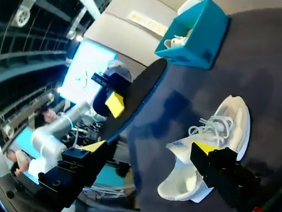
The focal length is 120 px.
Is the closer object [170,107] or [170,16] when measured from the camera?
[170,107]

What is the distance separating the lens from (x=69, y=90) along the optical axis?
164.5 centimetres

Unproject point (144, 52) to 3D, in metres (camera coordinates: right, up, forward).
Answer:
(0.047, 0.918, 1.869)

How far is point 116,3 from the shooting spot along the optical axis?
151.2 cm

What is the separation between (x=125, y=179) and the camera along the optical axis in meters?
2.31

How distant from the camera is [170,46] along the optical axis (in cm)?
56.2

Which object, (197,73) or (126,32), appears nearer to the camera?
(197,73)

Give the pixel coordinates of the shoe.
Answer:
[211, 143]

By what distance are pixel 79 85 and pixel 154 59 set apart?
4.485 ft

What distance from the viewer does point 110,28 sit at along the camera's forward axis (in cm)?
161.4

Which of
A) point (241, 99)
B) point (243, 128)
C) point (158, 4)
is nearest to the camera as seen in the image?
point (243, 128)

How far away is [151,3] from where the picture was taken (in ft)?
5.35

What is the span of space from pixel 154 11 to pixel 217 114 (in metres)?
2.38

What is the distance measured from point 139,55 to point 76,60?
1077 millimetres

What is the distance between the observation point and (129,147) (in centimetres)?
79.7

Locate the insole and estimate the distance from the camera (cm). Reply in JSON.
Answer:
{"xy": [130, 103], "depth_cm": 15.5}

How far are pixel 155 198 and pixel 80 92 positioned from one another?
5.895 feet

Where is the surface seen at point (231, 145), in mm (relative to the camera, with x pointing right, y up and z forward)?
(174, -80, 166)

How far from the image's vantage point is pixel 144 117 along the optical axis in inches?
30.06
